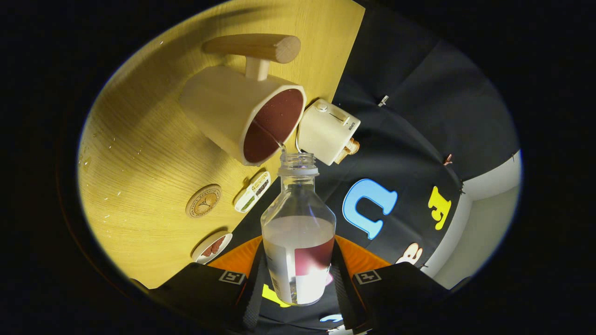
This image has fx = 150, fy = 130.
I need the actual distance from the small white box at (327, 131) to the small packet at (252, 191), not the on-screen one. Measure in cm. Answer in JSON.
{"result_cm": 27.7}
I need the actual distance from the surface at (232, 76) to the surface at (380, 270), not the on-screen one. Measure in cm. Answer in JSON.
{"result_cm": 19.1}
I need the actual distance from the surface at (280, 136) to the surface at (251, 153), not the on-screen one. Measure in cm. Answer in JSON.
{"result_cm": 4.1}
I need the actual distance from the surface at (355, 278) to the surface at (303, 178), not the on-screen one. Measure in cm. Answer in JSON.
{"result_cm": 8.4}
